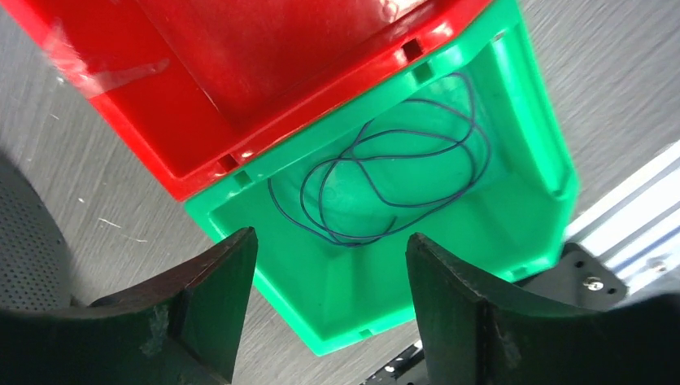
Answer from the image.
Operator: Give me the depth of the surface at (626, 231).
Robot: 255 mm
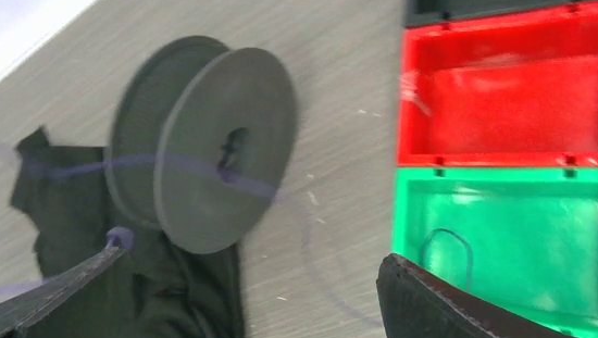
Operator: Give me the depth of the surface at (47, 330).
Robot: 87 mm
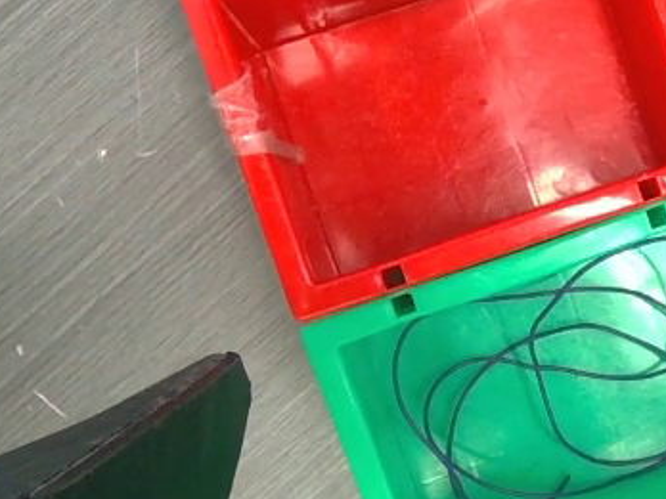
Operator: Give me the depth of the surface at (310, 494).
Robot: 353 mm
